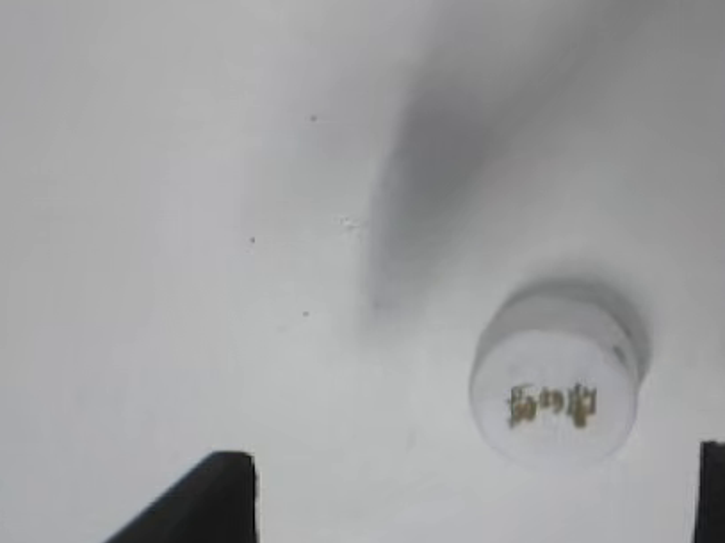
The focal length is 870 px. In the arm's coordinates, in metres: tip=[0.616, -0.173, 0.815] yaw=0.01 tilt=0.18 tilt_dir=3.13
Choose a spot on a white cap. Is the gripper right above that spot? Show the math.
White cap: pixel (556, 380)
Going straight down, the gripper lands at: (504, 411)
Offset right in the image ~ 0.008 m
Offset up in the image ~ 0.005 m
Image right, in the arm's axes = (cos(yaw), sin(yaw)) = (cos(0.01), sin(0.01)) = (1.000, 0.010)
Image up, in the arm's axes = (-sin(yaw), cos(yaw)) = (-0.010, 1.000)
Move = offset right * image right + offset up * image up = 0.008 * (1.000, 0.010) + 0.005 * (-0.010, 1.000) = (0.008, 0.005) m
Goal = tip + move = (0.616, -0.173) + (0.008, 0.005) = (0.624, -0.168) m
Distance to move = sqrt(0.008**2 + 0.005**2) = 0.009 m
Lined up (within 0.02 m)? 0.009 < 0.02, so yes
